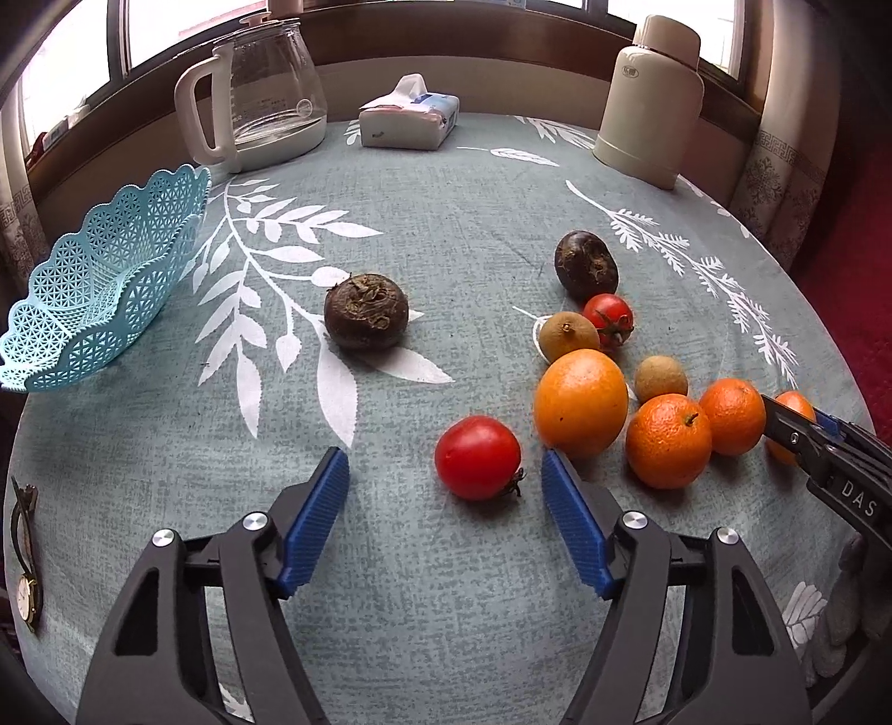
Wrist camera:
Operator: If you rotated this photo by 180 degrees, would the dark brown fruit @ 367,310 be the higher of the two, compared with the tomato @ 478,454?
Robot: No.
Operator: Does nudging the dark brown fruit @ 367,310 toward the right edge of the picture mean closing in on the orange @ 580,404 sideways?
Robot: Yes.
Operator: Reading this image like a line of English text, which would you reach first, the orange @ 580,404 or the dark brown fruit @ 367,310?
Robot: The dark brown fruit.
